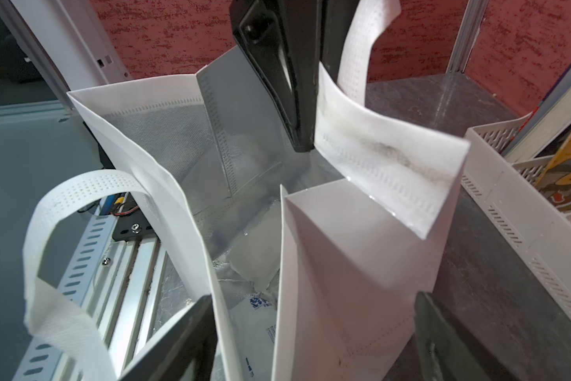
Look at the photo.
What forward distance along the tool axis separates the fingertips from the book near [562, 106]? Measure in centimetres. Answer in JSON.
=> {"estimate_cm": 28.3}
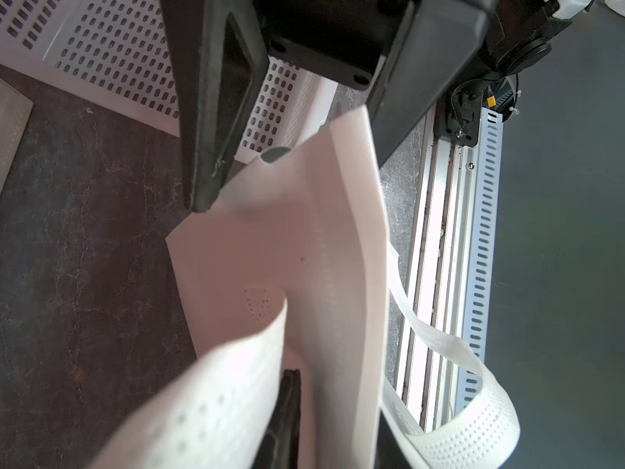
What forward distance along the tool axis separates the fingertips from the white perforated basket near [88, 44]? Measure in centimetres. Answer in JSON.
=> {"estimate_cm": 30.8}
